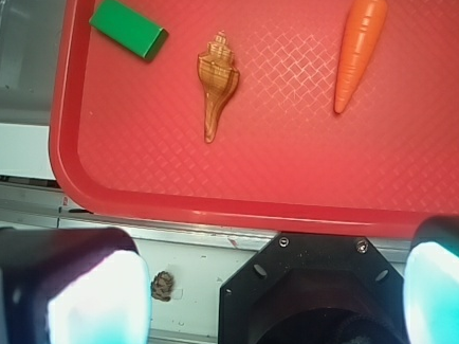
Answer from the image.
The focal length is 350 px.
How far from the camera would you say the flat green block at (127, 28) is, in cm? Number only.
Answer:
28.6
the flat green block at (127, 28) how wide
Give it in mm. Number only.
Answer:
31
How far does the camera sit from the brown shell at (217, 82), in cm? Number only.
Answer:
27.3
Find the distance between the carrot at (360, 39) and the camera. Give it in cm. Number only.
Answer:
27.6
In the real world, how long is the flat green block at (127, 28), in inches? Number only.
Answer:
2.5
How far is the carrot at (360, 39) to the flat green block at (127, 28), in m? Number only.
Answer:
0.190
